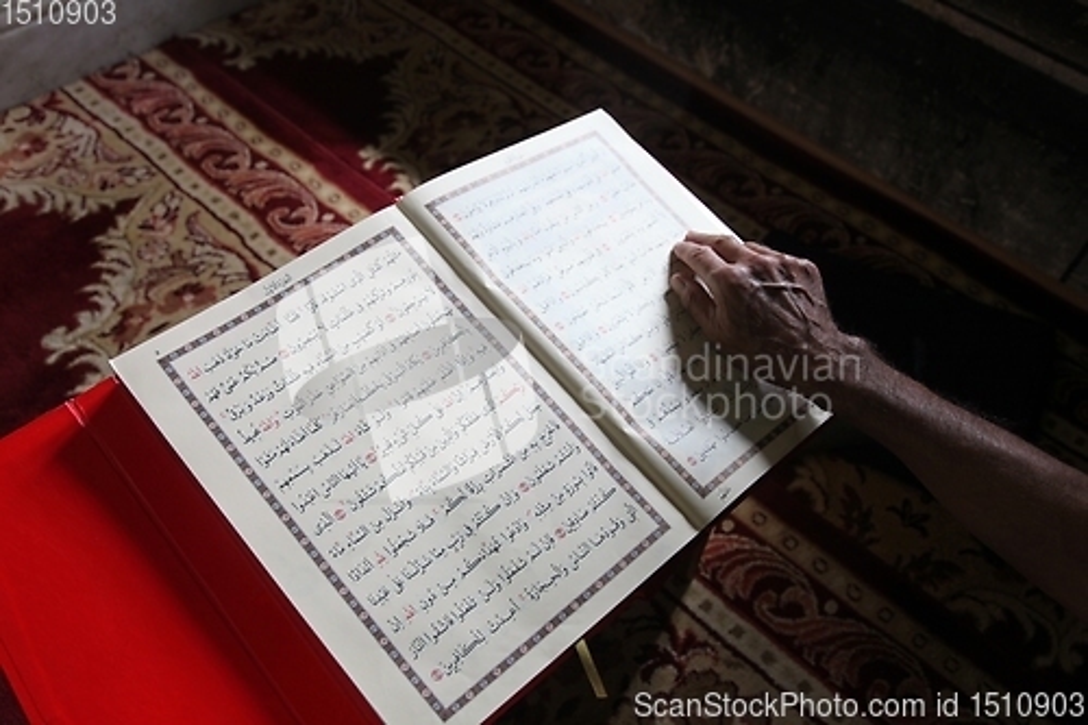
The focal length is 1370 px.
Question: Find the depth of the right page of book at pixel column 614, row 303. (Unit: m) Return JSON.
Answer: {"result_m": 0.962}

